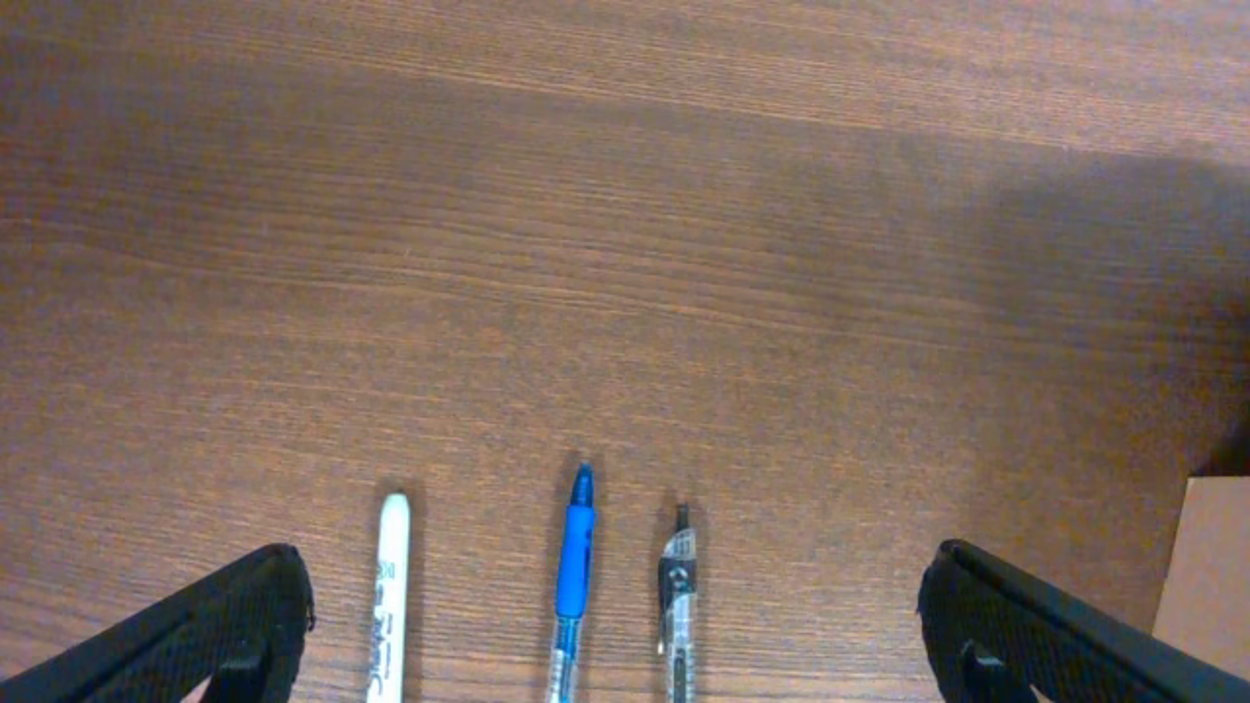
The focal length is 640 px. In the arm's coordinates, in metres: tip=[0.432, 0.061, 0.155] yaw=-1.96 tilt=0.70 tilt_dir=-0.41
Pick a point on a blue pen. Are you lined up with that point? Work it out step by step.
Blue pen: pixel (579, 516)
Where the gripper would land, going straight down: (615, 538)
Offset right in the picture ≈ -0.013 m
Offset up in the picture ≈ 0.009 m
Picture right, in the arm's axes = (cos(yaw), sin(yaw)) = (cos(-1.96), sin(-1.96)) = (-0.379, -0.925)
Picture up, in the arm's axes = (-sin(yaw), cos(yaw)) = (0.925, -0.379)
Move = offset right · picture right + offset up · picture up = -0.013 · (-0.379, -0.925) + 0.009 · (0.925, -0.379) = (0.013, 0.009) m
Target = tip + move = (0.432, 0.061) + (0.013, 0.009) = (0.445, 0.070) m
Length of the move = √(0.013² + 0.009²) = 0.016 m
Lined up (within 0.02 m)? 0.016 < 0.02, so yes
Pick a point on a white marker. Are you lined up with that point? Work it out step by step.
White marker: pixel (397, 518)
Where the gripper would land, going straight down: (615, 538)
Offset right in the picture ≈ -0.084 m
Offset up in the picture ≈ 0.007 m
Picture right, in the arm's axes = (cos(yaw), sin(yaw)) = (cos(-1.96), sin(-1.96)) = (-0.379, -0.925)
Picture up, in the arm's axes = (-sin(yaw), cos(yaw)) = (0.925, -0.379)
Move = offset right · picture right + offset up · picture up = -0.084 · (-0.379, -0.925) + 0.007 · (0.925, -0.379) = (0.038, 0.075) m
Target = tip + move = (0.432, 0.061) + (0.038, 0.075) = (0.470, 0.136) m
Length of the move = √(0.038² + 0.075²) = 0.084 m
Lined up (within 0.02 m)? 0.084 ≥ 0.02, so no
